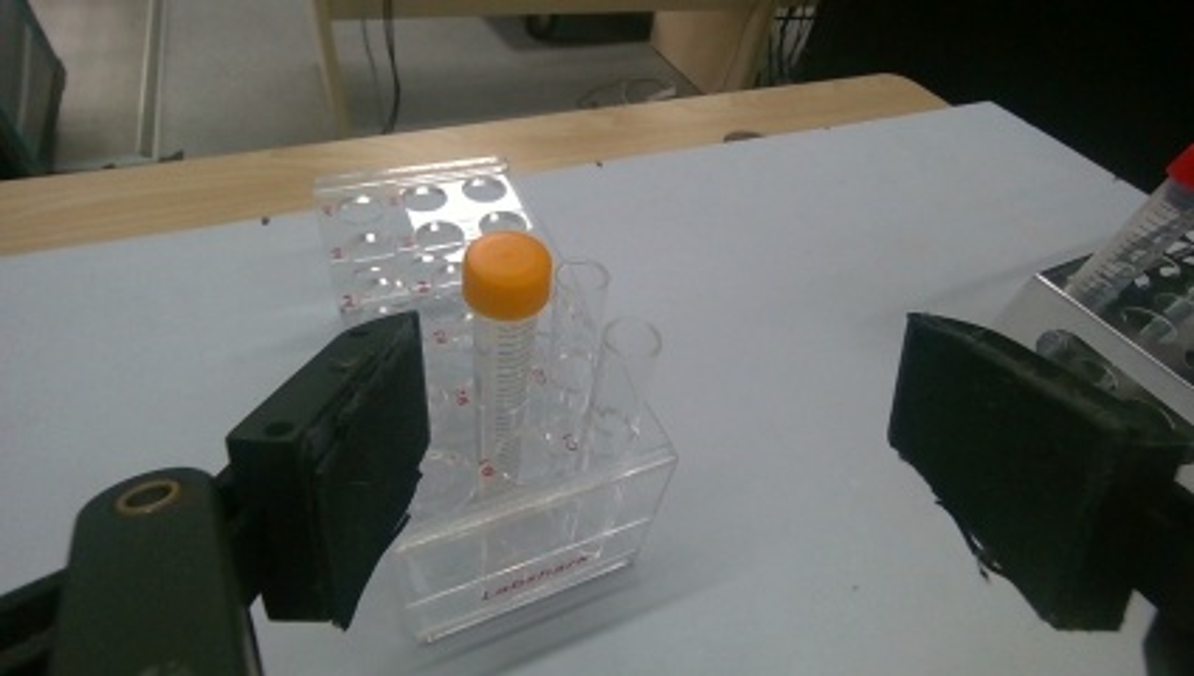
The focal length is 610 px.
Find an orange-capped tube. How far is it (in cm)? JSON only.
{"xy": [508, 260], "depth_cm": 14.2}
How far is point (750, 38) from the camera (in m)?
1.708
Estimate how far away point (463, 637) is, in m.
0.198
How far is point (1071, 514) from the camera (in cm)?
6.6
